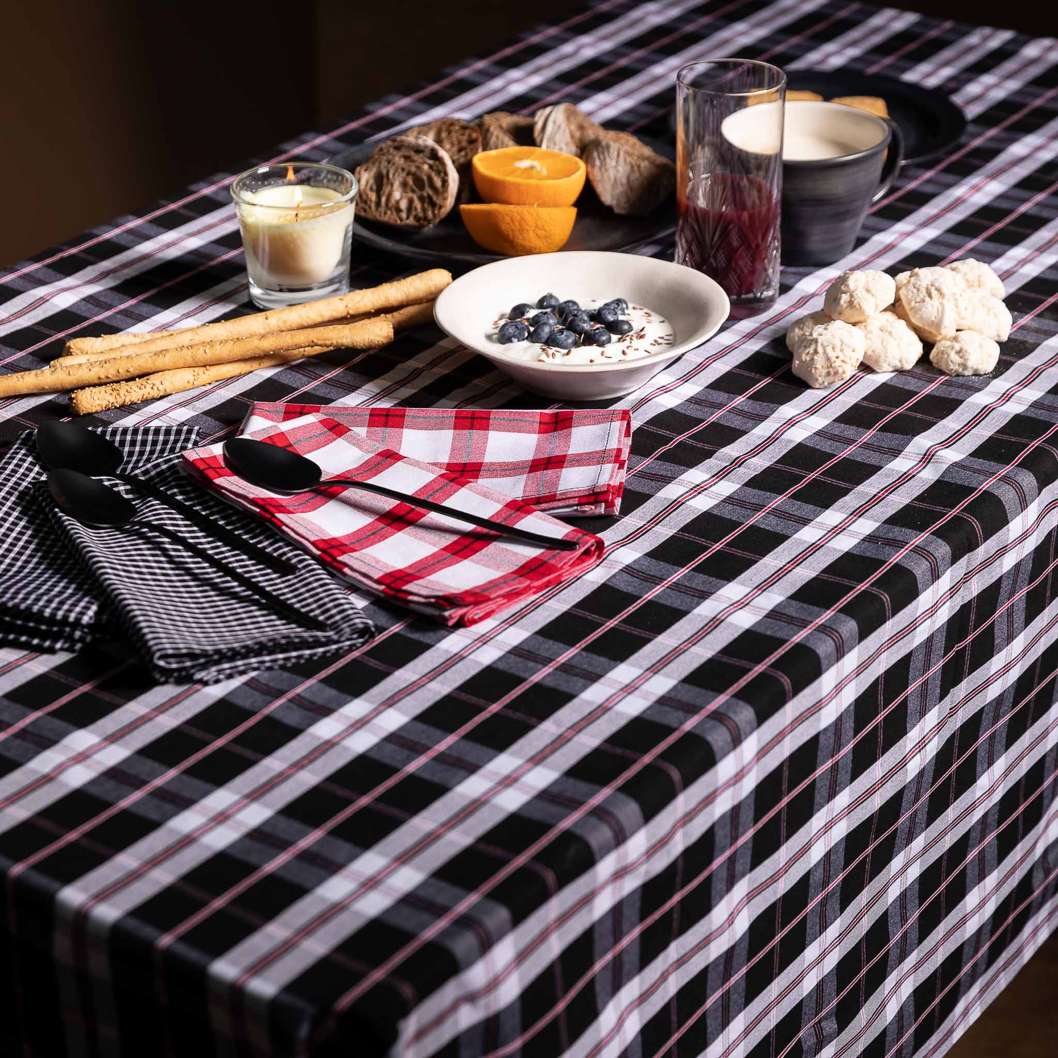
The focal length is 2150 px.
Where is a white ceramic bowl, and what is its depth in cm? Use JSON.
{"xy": [582, 284], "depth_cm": 127.4}
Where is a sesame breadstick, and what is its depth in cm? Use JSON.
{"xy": [294, 315], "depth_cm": 125.0}
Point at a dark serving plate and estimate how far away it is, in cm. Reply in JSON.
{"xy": [467, 251], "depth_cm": 135.1}
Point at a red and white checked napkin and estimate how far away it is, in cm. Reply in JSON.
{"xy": [416, 535], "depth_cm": 107.7}
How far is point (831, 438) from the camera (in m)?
1.171
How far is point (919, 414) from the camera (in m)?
1.192
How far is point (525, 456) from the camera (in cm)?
113.0
